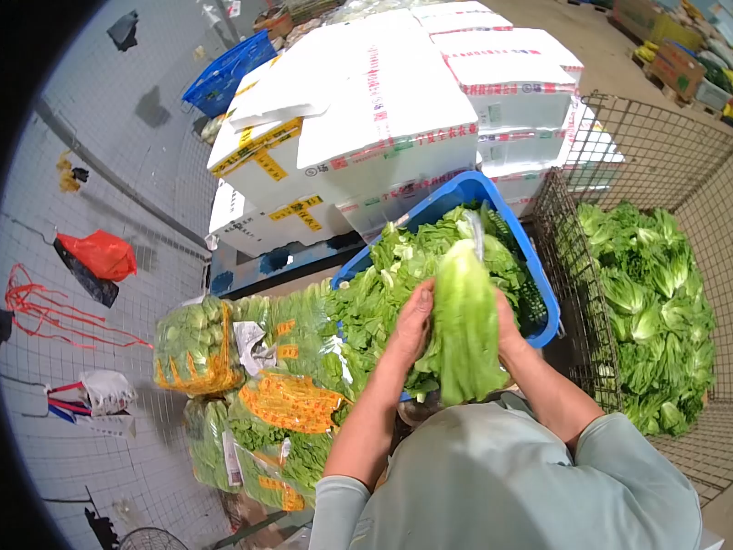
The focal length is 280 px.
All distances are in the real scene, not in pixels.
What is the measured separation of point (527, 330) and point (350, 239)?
1.067 metres

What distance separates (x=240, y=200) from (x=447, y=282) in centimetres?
133.9

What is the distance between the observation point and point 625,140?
59.8 cm

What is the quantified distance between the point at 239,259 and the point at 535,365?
191.4 cm

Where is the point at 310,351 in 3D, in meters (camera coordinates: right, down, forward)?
(-0.232, 0.297, 1.081)

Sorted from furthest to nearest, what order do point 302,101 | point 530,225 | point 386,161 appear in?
point 530,225
point 302,101
point 386,161

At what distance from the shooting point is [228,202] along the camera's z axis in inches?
55.57

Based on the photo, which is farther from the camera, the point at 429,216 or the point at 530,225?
the point at 530,225

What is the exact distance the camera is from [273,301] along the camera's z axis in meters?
1.280

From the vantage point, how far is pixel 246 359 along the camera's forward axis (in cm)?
117.3

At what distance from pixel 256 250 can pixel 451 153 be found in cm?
135.1

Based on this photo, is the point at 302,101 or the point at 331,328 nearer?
the point at 302,101

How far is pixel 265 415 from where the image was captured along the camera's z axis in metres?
0.875

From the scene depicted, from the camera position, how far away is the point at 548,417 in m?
0.319

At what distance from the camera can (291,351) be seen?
43.76 inches

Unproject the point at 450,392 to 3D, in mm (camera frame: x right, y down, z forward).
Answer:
(105, 153, 332)

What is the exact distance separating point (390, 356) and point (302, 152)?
1.883 ft

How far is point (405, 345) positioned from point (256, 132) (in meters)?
0.834

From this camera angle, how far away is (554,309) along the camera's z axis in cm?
48.4

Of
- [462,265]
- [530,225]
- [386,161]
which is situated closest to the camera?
[462,265]

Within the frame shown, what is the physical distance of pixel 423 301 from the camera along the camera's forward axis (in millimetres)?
394

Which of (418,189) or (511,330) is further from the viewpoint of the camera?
(418,189)

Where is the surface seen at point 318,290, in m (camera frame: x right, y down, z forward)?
(-0.203, 0.063, 1.172)
